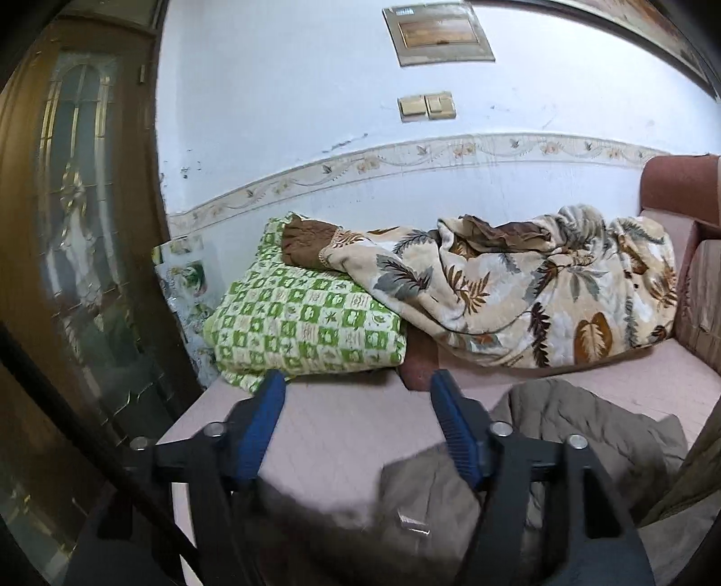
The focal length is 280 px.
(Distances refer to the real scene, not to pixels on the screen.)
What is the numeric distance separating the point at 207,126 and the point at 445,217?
981 millimetres

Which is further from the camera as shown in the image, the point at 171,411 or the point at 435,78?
the point at 171,411

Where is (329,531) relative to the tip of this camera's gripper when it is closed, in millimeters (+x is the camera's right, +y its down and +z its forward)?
(-41, 287, 156)

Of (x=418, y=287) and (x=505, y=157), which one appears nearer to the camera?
(x=418, y=287)

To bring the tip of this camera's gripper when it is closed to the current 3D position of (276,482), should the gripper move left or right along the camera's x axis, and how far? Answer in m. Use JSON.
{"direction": "left", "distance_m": 0.139}

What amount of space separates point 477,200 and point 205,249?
948 millimetres

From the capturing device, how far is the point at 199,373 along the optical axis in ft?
2.906

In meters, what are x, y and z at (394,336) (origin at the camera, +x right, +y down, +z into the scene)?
(0.065, 0.067, 0.513)

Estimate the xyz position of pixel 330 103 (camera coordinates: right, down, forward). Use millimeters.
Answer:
(-91, -639, 731)

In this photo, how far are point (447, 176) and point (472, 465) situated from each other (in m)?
0.823

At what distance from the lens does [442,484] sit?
279mm

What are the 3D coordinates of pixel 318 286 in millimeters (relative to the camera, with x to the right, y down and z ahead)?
(-88, -32, 603)

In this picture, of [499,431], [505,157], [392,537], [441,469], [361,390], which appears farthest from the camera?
[505,157]

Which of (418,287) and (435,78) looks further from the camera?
(435,78)

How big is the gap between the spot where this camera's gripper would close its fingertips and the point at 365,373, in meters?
0.553

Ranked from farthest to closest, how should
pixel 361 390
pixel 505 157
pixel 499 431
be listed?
pixel 505 157
pixel 361 390
pixel 499 431

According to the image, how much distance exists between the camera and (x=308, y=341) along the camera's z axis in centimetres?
55.7

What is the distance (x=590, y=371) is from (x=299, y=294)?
0.711 m

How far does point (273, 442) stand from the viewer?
479mm

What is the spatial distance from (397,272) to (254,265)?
0.431 meters

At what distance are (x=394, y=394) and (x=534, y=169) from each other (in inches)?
30.46

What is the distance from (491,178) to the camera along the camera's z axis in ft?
2.319

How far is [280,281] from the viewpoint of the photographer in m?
0.655

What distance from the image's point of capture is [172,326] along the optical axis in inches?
35.61

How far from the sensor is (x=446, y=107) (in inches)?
26.25

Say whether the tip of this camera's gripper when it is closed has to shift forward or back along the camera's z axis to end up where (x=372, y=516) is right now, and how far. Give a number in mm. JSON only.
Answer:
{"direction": "forward", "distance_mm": 176}

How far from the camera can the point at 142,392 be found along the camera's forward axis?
73.8 centimetres
